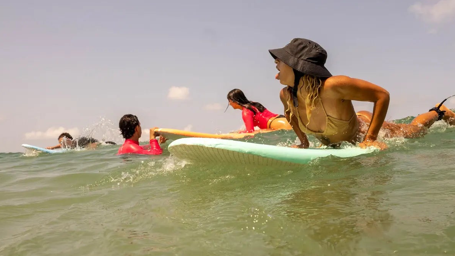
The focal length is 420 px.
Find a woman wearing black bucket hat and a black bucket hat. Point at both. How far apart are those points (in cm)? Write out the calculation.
Woman wearing black bucket hat: pixel (339, 100), depth ≈ 213.5 cm
Black bucket hat: pixel (303, 57), depth ≈ 203.0 cm
Difference across the image ≈ 27.1 cm
Depth difference = 213.5 - 203.0 = 10.5 cm
Straight-line distance = √(difference across the image² + depth difference²) = √(27.1² + 10.5²) = 29.1 cm
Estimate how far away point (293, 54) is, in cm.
206.1
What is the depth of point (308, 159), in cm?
204.3
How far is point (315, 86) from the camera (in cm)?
212.8
